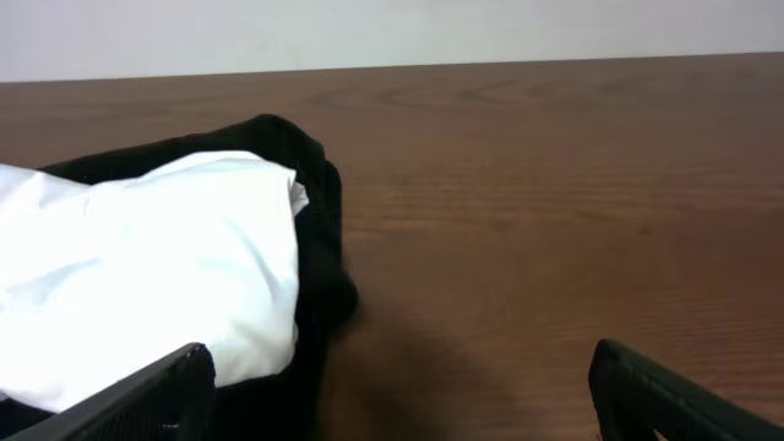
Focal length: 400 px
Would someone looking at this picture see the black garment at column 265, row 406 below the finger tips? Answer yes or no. Yes.
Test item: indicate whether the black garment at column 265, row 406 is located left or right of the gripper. left
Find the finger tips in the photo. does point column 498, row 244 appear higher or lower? Higher.
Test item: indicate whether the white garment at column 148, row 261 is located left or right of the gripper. left
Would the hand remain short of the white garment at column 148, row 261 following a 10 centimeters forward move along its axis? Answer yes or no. No.
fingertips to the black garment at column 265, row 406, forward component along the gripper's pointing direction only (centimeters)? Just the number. 6.4
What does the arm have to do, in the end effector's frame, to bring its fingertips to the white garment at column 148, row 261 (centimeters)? 10.7 to the left, 2.0 down and 7.7 forward
